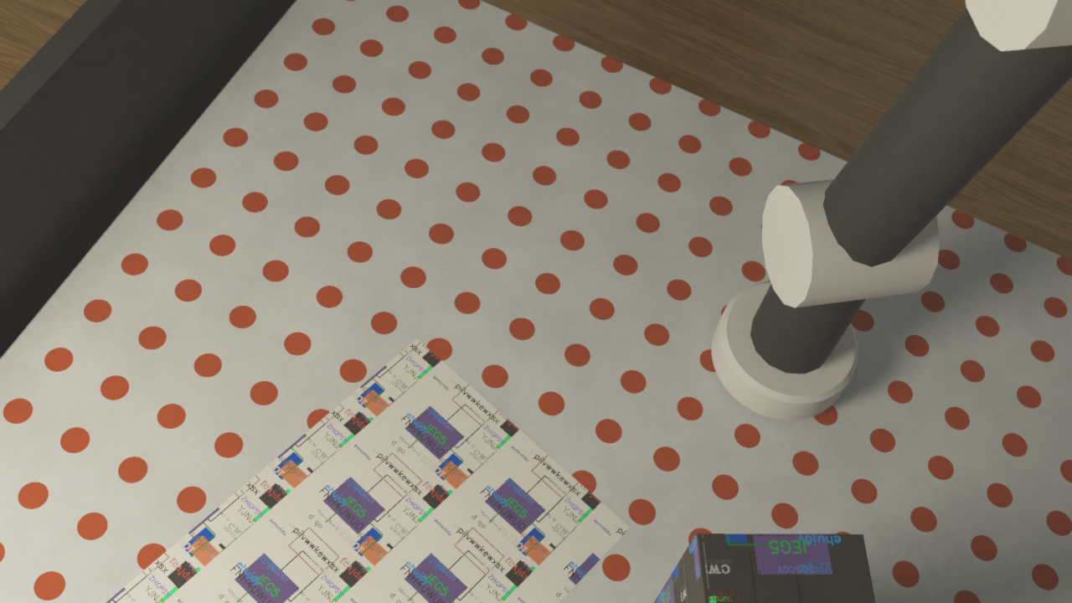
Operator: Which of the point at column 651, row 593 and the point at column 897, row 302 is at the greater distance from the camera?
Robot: point at column 897, row 302
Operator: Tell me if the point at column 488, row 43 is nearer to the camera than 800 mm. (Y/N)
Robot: N
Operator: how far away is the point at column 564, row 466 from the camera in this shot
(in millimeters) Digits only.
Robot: 943
